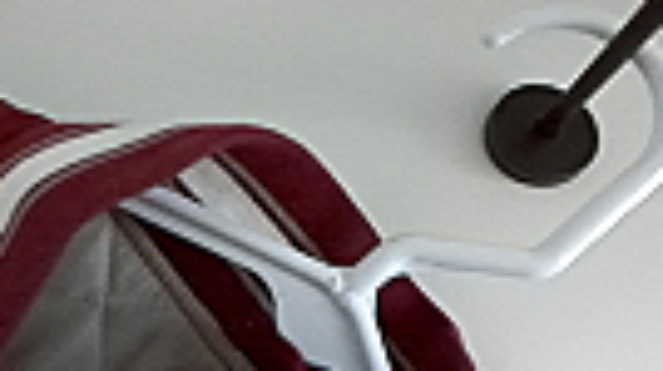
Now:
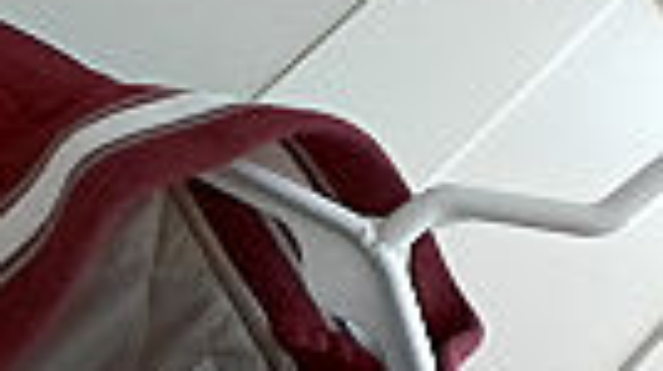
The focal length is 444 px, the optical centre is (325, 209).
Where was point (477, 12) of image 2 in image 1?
out of view
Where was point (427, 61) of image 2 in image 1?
[653, 328]
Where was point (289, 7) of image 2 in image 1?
[431, 232]
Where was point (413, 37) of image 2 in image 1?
[625, 286]
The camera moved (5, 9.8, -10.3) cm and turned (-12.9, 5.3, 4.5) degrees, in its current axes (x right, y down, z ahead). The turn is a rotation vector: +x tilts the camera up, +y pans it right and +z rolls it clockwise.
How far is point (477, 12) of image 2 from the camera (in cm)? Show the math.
Match in image 1: out of view, so can't triangulate
Depth by eye ≈ 31.0 cm
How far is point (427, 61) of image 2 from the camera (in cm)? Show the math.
Match in image 1: (653, 328)
Lens distortion: small
Corrected for the turn = (653, 328) rotated by (12.9, -5.3, -4.5) degrees = (590, 199)
Shift in x = 590 - 427 = 163 px
Pixels from centre = 590 - 325 = 265 px
Depth = (focal length * move right - pixels from centre * move ahead) / shift = (444 * 5 - 265 * (-10.3)) / 163 = (2220 - (-2729.5)) / 163 = 4949.5 / 163 = 30.4 cm
